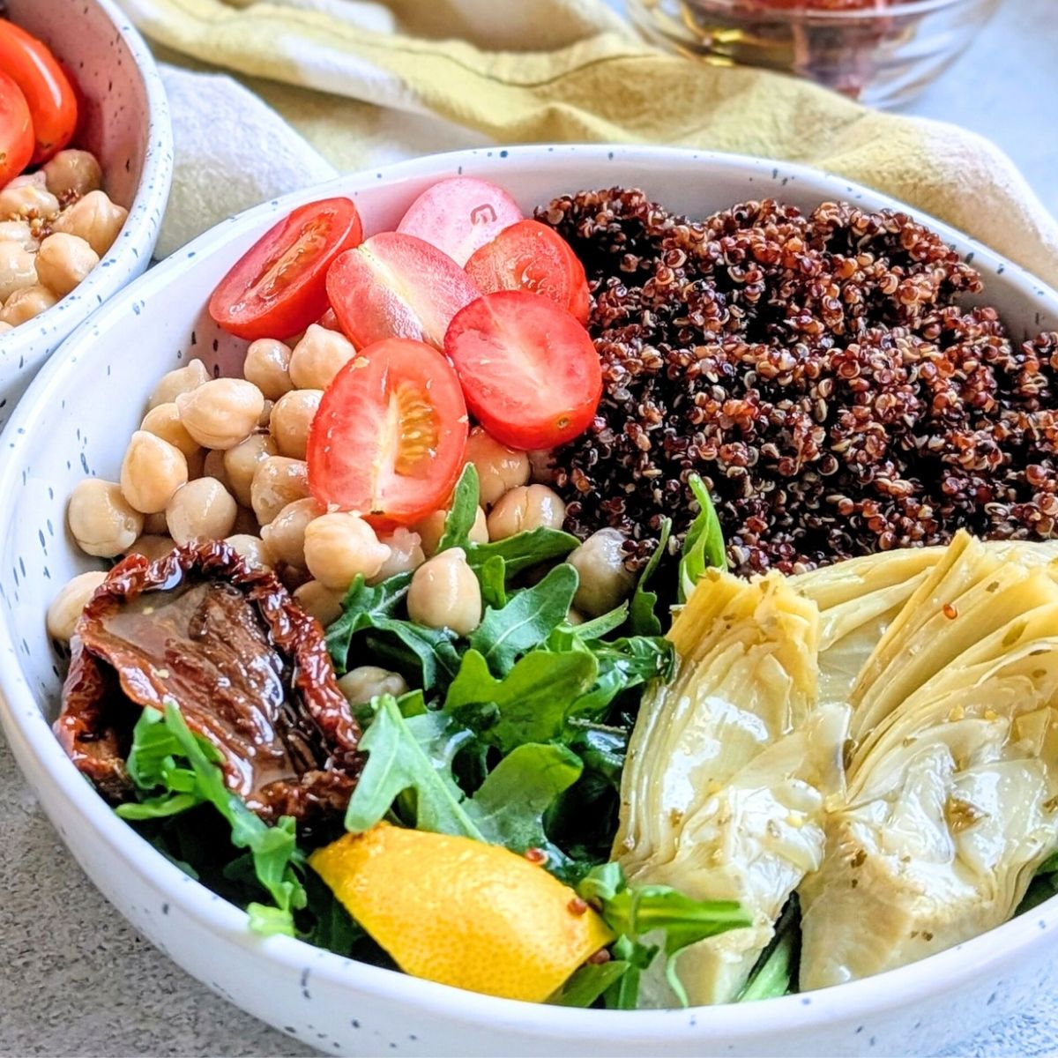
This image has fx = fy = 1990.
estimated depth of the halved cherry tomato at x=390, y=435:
29.5cm
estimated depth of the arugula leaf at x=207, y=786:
24.6cm
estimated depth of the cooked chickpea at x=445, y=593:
27.9cm
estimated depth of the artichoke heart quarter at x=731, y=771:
26.8cm
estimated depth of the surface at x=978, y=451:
30.1cm
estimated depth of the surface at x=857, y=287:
31.7cm
